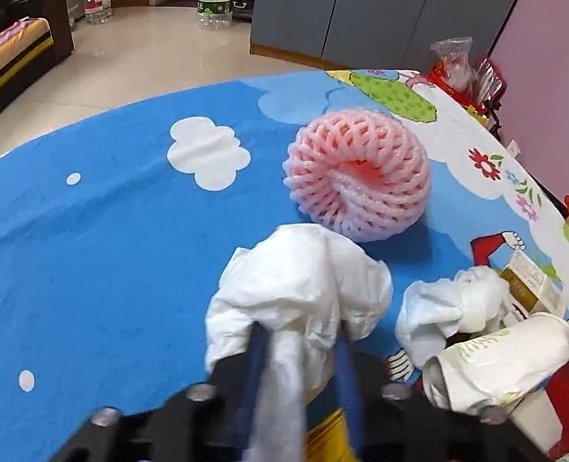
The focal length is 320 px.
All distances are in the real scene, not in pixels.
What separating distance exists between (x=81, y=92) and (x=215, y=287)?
167.7 centimetres

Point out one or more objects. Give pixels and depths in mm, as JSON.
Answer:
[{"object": "blue tablecloth", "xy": [92, 249], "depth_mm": 175}, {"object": "crumpled white plastic bag", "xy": [301, 285], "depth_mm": 104}]

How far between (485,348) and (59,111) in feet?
5.65

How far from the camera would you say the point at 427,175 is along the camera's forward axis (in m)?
0.16

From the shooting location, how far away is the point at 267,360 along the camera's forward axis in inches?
3.79

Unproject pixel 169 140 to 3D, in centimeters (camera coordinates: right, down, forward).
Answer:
(-9.1, -7.2, 23.6)

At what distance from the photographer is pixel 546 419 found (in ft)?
0.39

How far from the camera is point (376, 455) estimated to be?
2.36 inches

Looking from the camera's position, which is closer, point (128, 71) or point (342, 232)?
point (342, 232)

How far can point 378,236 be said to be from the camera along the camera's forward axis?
0.18 metres

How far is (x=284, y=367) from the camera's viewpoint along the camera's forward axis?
9.7 cm

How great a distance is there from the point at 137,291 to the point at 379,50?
166.5 cm

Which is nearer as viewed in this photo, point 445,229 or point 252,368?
point 252,368

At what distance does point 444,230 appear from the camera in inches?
8.62

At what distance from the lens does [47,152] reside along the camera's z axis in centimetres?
21.7

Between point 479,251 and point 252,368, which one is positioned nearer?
point 252,368

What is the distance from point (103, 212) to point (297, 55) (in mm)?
1669

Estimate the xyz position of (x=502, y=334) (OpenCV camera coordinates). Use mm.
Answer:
(114, 53, 134)
